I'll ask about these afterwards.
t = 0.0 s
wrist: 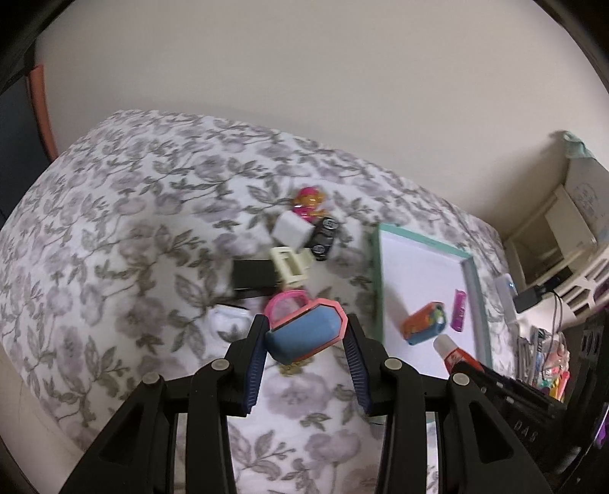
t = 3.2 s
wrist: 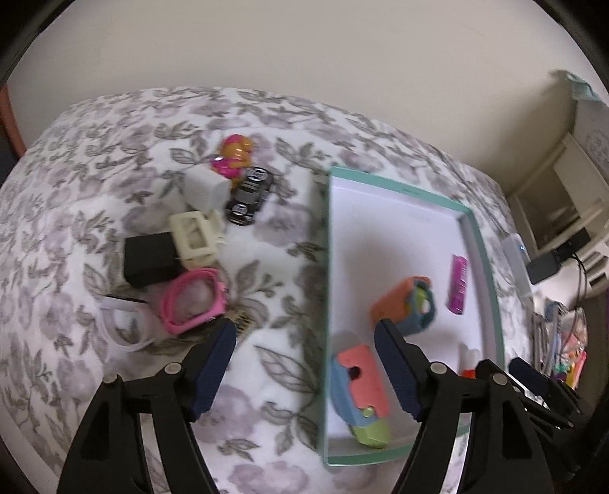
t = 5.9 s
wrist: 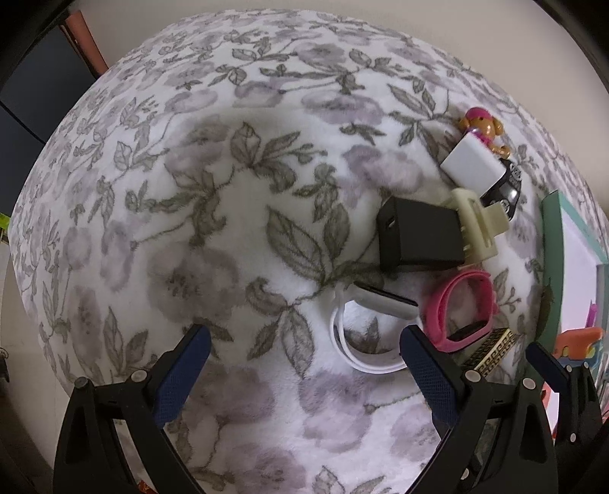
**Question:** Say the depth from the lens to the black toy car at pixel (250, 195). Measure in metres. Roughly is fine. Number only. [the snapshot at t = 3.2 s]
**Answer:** 0.22

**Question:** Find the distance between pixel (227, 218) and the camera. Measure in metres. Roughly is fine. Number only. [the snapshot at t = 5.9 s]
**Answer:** 0.15

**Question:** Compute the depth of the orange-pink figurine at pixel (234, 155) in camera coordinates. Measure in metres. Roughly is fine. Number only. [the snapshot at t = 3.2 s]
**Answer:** 0.24

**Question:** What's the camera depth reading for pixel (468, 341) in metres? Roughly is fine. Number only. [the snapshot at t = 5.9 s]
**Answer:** 0.12

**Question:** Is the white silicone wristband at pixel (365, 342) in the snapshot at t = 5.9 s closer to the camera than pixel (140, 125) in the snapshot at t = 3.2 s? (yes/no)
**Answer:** Yes

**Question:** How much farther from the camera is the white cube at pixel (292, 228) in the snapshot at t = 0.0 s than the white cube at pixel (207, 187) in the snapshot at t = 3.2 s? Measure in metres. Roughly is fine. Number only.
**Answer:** 0.11

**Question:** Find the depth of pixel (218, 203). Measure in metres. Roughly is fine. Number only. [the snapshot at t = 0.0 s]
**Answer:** 0.34

